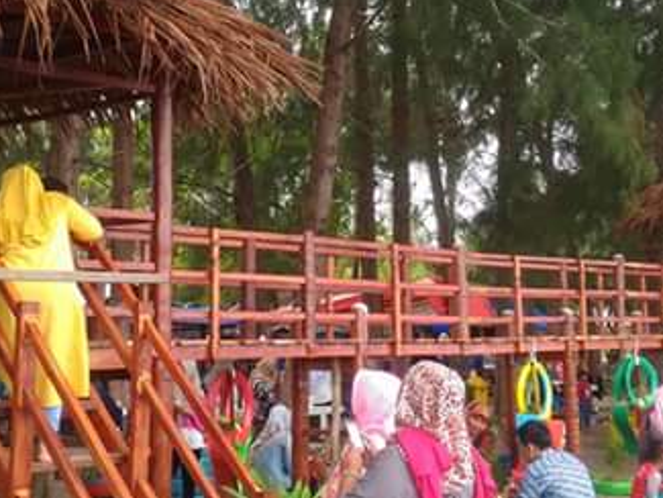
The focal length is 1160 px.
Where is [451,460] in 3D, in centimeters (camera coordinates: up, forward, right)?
(-72, 398, 41)

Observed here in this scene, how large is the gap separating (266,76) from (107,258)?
4.45ft

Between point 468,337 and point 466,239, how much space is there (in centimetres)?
820

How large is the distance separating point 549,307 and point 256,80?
1052cm

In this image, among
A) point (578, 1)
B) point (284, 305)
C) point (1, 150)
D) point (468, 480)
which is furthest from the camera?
point (578, 1)

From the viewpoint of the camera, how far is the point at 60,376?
4885mm

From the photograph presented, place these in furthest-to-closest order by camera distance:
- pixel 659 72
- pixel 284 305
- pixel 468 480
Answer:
1. pixel 659 72
2. pixel 284 305
3. pixel 468 480

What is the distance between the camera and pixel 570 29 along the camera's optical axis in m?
12.3

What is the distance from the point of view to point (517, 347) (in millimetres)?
11624

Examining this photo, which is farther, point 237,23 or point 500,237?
point 500,237

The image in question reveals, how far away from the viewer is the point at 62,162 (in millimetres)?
10488

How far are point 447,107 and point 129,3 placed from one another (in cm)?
1185

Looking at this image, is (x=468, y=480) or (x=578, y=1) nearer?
(x=468, y=480)

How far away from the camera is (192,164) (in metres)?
15.4

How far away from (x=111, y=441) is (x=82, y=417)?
79cm

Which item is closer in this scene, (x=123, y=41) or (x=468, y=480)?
(x=468, y=480)

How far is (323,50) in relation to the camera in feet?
45.3

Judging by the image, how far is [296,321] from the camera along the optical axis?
9.27m

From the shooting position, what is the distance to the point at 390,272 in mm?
10056

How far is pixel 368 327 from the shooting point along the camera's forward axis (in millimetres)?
10055

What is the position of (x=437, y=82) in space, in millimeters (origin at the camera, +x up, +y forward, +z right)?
(2412, 16775, 1537)

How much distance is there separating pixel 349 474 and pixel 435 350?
20.7 ft

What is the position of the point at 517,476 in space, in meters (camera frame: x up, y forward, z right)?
(-1.63, 8.40, 1.33)
